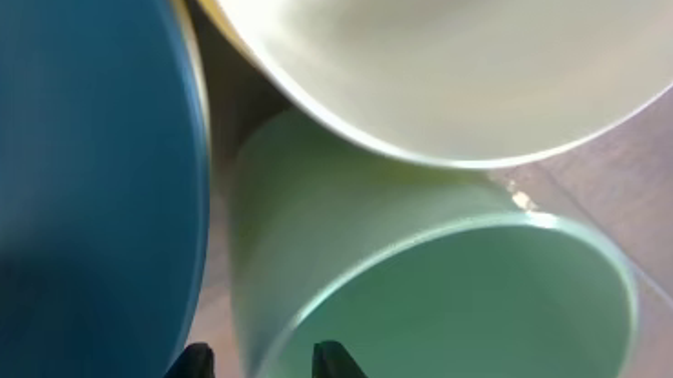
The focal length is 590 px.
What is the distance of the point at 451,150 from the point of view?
108mm

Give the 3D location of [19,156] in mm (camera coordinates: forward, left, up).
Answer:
(128, 73, 7)

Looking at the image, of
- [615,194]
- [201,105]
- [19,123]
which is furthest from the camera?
[615,194]

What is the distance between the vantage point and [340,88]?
10.9cm

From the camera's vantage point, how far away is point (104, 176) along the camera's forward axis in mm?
120

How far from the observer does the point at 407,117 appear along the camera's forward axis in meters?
0.112

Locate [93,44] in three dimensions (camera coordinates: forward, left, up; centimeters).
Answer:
(10.4, 4.5, 2.7)

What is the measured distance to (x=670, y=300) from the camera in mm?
281

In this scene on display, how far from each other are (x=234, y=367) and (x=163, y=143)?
134 millimetres

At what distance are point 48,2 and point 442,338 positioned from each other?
122 millimetres

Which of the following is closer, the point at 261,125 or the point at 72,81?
the point at 72,81

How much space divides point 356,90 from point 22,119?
74 millimetres

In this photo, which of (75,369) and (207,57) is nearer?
(75,369)

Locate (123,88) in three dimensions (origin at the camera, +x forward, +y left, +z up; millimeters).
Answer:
(107, 40, 19)

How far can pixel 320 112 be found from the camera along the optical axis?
0.095 meters

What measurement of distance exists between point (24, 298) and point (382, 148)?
99mm

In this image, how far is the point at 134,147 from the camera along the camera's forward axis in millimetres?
112

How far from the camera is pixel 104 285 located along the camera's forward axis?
0.129 meters

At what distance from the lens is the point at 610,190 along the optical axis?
0.235 meters

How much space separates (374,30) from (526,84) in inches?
1.34

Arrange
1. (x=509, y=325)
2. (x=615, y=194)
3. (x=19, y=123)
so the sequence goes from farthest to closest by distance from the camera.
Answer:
1. (x=615, y=194)
2. (x=509, y=325)
3. (x=19, y=123)

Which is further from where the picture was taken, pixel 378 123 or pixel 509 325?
pixel 509 325

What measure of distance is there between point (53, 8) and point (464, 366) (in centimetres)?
12.6
